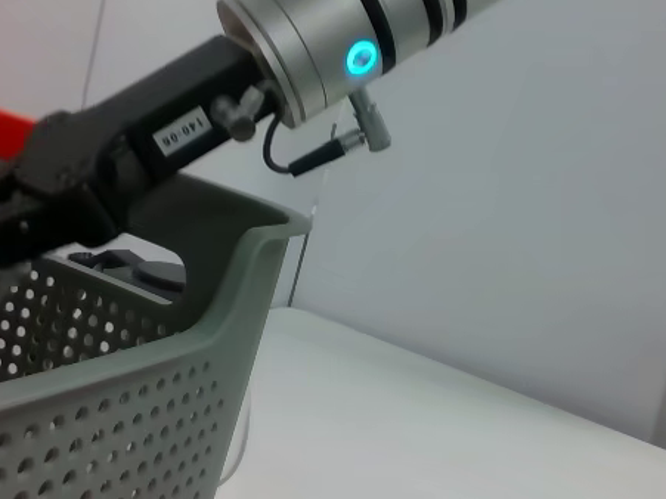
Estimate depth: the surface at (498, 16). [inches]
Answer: Its depth is about 34.9 in.
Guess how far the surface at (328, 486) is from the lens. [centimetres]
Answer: Looks like 59.1 cm.
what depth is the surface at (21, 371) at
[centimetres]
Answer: Around 46.7 cm.
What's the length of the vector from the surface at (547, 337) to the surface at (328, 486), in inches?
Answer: roughly 15.1 in
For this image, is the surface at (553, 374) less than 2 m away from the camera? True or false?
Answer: true
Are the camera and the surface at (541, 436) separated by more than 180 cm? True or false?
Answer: false
